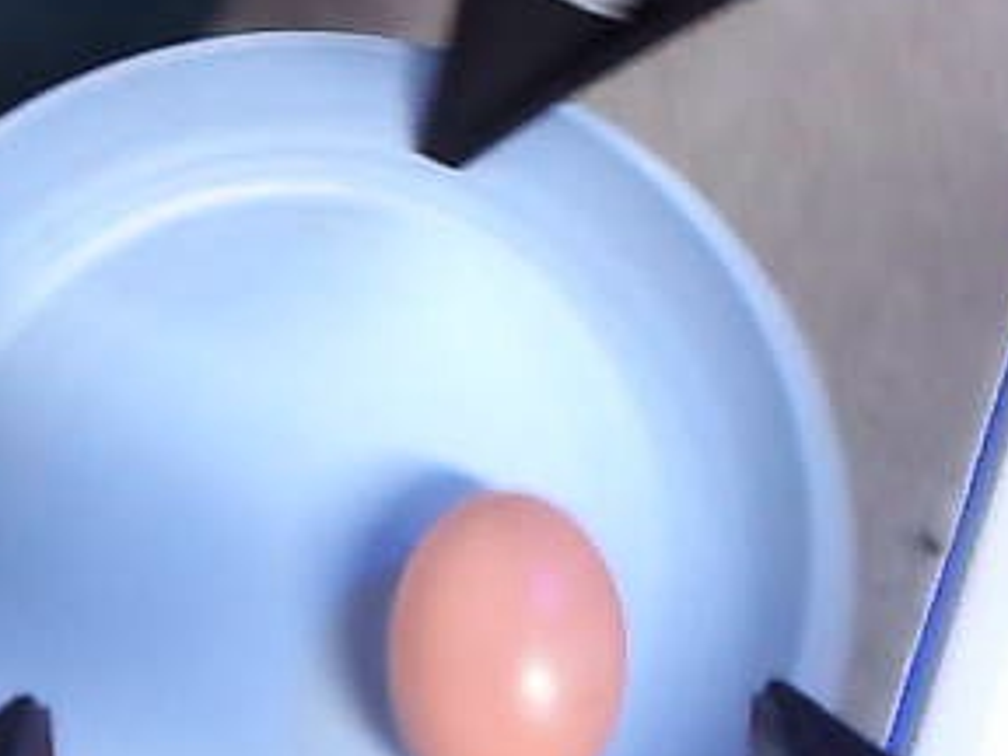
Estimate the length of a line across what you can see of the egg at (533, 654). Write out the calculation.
Real size ≈ 4.3 cm
Edge pixels: (390, 654), (624, 654)
Size in the image = 624 − 390 = 234 px
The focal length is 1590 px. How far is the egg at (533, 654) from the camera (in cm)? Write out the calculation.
Distance = focal length × real size ÷ size in the image = 1590 × 4.3 ÷ 234 = 29.2 cm
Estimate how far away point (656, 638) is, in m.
0.335
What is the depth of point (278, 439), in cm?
33.6
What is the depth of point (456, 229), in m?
0.356
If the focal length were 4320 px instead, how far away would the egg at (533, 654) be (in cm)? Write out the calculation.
Distance = focal length × real size ÷ size in the image = 4320 × 4.3 ÷ 234 = 79.4 cm
